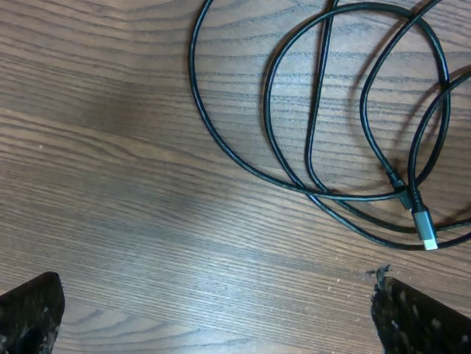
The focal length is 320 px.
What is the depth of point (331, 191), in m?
0.26
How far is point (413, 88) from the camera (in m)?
0.24
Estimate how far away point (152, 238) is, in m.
0.27
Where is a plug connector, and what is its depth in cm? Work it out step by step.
Pixel: (423, 221)
Opposite edges: (419, 211), (432, 249)
Size in the image = √((432 − 419)² + (249 − 211)²) = 40 px
Physical size ≈ 3.1 cm
Depth = focal length × physical size ÷ size in the image = 320 × 3.1 ÷ 40 = 24.8 cm
